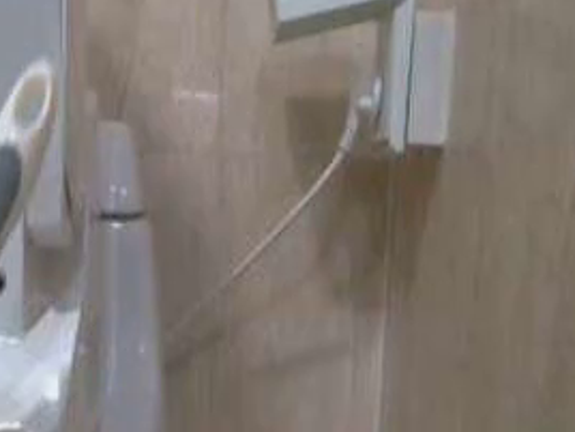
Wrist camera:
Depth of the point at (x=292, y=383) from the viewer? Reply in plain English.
Along the camera's viewing axis, the point at (x=292, y=383) is 77.0 cm out.
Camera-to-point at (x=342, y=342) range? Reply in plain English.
The camera depth at the point at (x=342, y=342) is 77.7 cm.
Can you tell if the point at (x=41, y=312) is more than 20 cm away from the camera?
yes
